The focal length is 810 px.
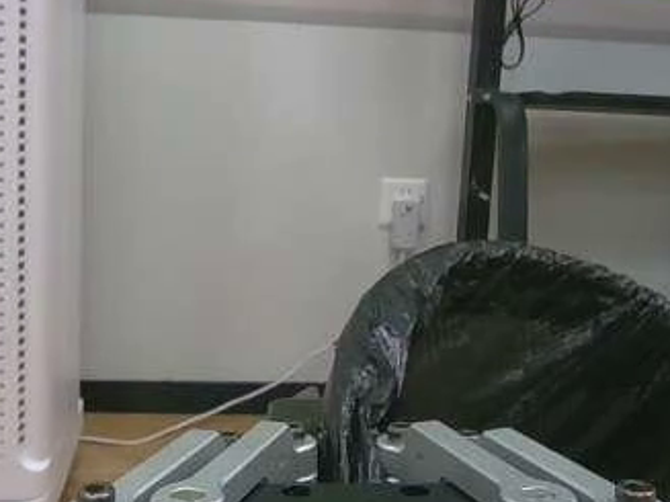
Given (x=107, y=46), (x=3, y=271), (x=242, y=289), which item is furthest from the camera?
(x=242, y=289)

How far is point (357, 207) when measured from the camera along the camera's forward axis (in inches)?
56.12

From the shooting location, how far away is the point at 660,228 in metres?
1.519

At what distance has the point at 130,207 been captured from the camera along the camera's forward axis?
4.478 feet

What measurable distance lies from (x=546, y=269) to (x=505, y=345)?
0.096 feet

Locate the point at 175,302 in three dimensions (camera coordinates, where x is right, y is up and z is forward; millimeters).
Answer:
(-281, -89, 1405)

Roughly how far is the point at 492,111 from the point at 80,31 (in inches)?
24.83

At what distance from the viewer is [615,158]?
1.482m

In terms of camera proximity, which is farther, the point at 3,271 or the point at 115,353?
the point at 115,353

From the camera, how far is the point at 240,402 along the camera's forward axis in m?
1.433

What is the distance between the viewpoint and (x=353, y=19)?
53.81 inches

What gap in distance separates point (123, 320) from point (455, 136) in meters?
0.668

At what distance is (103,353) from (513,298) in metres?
1.231

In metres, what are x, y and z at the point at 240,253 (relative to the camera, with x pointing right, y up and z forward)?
(-0.166, -0.003, 1.408)

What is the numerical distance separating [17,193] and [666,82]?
1.145 meters

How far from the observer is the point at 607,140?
1473 millimetres

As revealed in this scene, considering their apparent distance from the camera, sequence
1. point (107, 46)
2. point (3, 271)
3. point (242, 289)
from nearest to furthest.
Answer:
point (3, 271) < point (107, 46) < point (242, 289)

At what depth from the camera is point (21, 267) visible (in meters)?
0.842

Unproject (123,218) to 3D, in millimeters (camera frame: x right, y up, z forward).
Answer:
(-363, 57, 1367)

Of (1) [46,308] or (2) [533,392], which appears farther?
(1) [46,308]

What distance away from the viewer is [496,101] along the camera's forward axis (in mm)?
1201

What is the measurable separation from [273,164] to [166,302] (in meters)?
0.304
